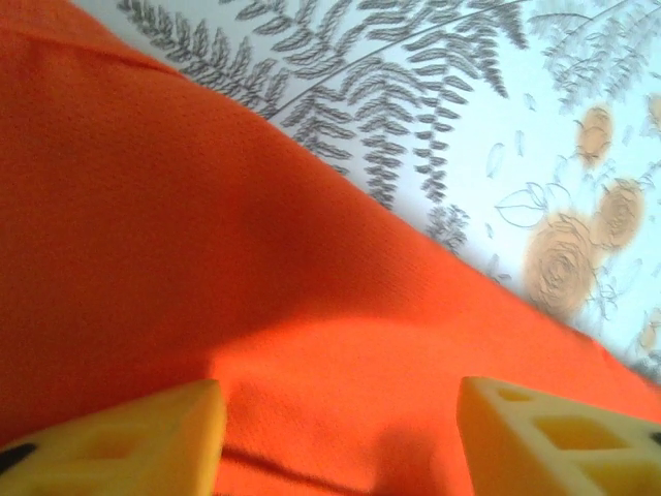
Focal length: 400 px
Sideways, where's the orange cloth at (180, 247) compared to the fingertips in cm? 3.7 centimetres left
How far to go forward till I'm level with the orange cloth in cm? approx. 1.3 centimetres
